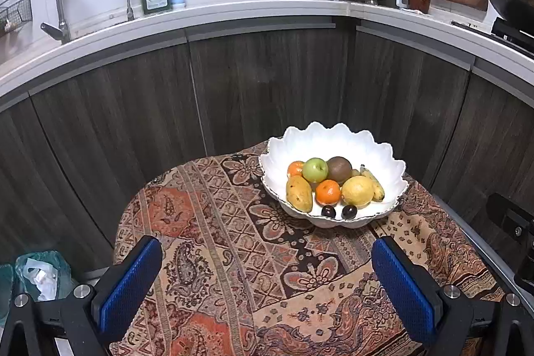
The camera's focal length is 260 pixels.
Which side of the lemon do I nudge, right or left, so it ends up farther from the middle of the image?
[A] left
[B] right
[A] left

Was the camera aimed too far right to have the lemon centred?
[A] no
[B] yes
[A] no

